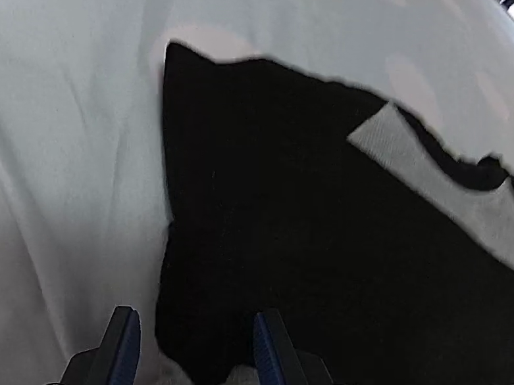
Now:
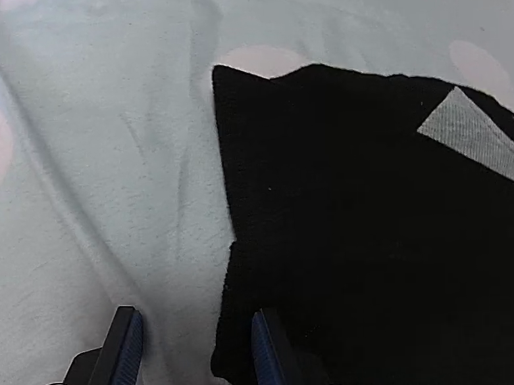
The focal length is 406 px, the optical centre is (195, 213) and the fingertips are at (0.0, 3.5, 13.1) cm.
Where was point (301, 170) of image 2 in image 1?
[237, 163]
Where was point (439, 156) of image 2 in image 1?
[363, 165]
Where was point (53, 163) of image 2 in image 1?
out of view
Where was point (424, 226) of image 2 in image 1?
[345, 235]
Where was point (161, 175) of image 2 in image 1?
[100, 144]
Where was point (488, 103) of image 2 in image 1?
[415, 123]
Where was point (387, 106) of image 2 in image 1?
[324, 110]
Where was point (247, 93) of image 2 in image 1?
[195, 74]
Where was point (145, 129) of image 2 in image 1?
[88, 93]
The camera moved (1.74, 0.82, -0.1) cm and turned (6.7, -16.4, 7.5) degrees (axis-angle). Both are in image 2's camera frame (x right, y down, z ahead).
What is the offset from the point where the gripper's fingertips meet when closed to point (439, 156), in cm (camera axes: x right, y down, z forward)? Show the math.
In image 1: (363, 165)
Lens distortion: too large to triangulate
Depth by eye: about 15.8 cm
Right of the camera: about 11.0 cm
Down from the camera: about -2.6 cm
From the fingertips = (right, down, depth) - fingertips = (11.0, -2.6, 15.8) - (0.0, 3.5, 13.1) = (11.0, -6.1, 2.7) cm
Between the fingers? no
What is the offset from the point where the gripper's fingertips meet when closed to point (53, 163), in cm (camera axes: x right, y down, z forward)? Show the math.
In image 1: out of view, so can't triangulate
Depth by eye: about 13.6 cm
Right of the camera: about -5.0 cm
Down from the camera: about -1.8 cm
From the fingertips = (right, down, depth) - fingertips = (-5.0, -1.8, 13.6) - (0.0, 3.5, 13.1) = (-5.0, -5.3, 0.5) cm
Between the fingers? no
